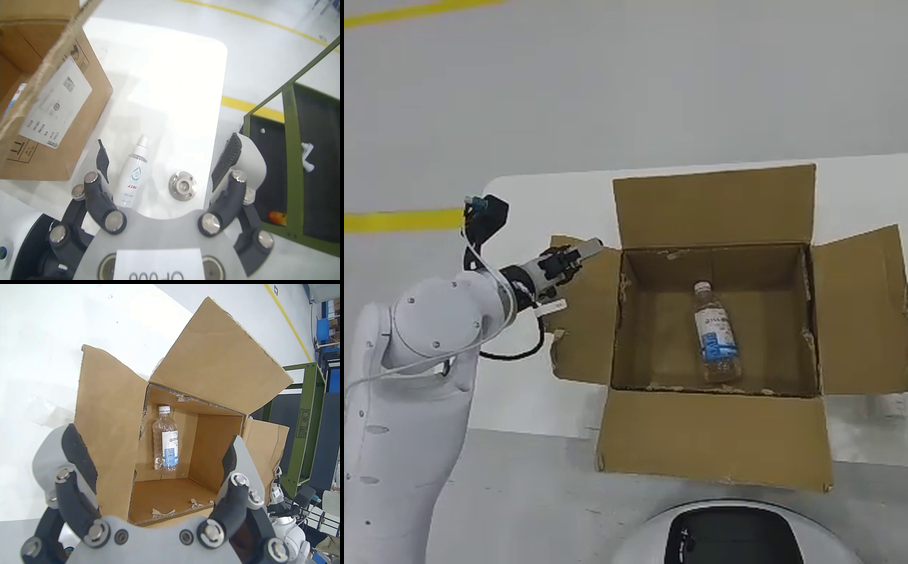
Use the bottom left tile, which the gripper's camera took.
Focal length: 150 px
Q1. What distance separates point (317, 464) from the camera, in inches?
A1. Point (317, 464) sits about 42.8 in away.

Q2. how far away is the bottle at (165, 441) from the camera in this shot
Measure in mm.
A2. The depth is 390 mm.

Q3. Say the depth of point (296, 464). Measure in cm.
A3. I'd estimate 82.6 cm.

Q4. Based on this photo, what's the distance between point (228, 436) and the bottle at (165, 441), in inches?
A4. Roughly 7.0 in in a straight line.

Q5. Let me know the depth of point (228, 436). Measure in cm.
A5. That's 43.7 cm.

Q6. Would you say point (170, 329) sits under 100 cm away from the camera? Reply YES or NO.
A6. YES

